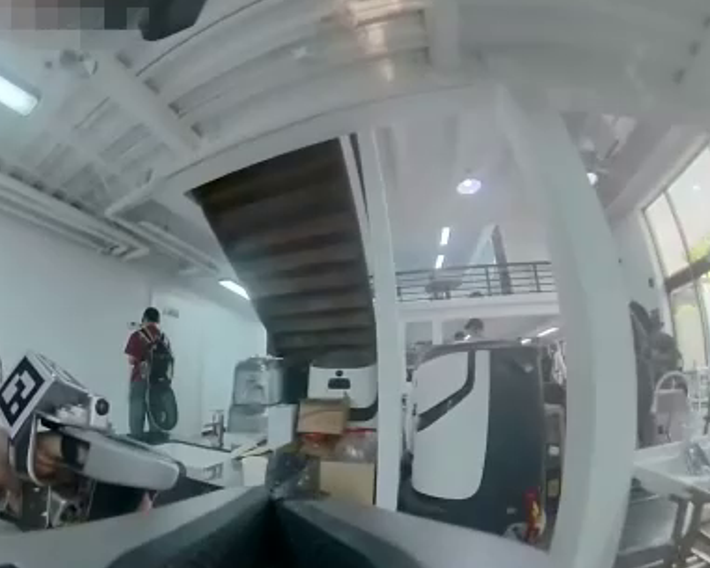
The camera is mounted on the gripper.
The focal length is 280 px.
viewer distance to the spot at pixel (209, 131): 1788mm.
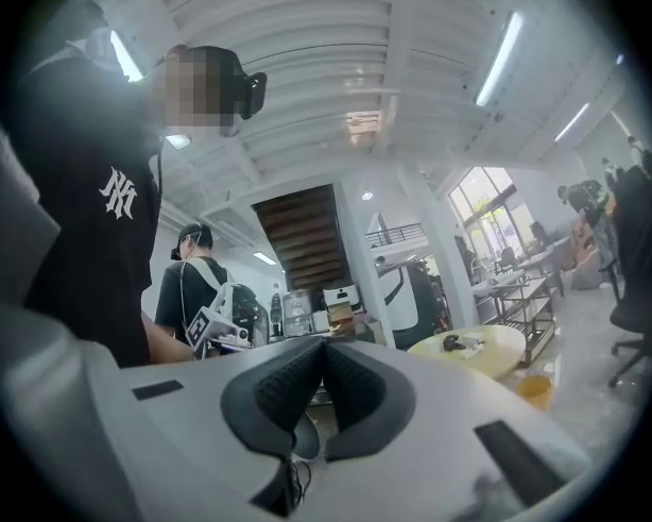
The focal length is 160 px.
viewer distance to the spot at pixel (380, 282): 2069mm.
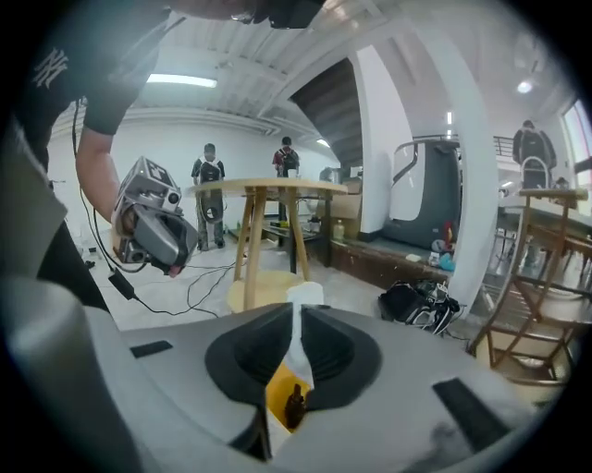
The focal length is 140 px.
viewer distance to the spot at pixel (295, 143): 3777mm.
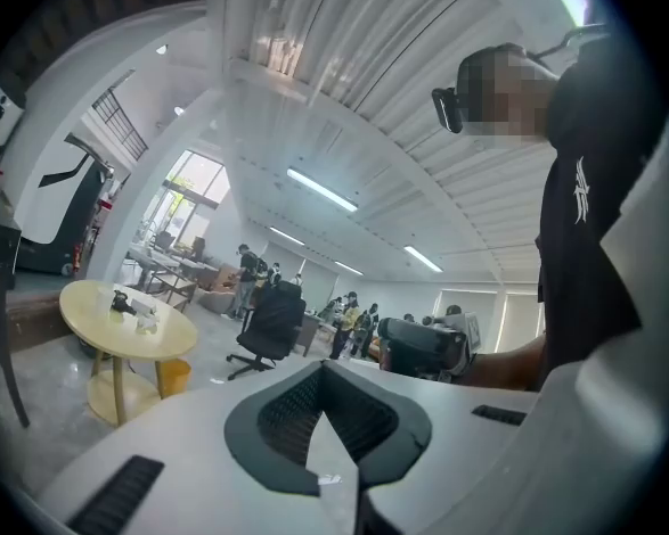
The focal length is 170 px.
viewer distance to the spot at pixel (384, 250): 4475mm.
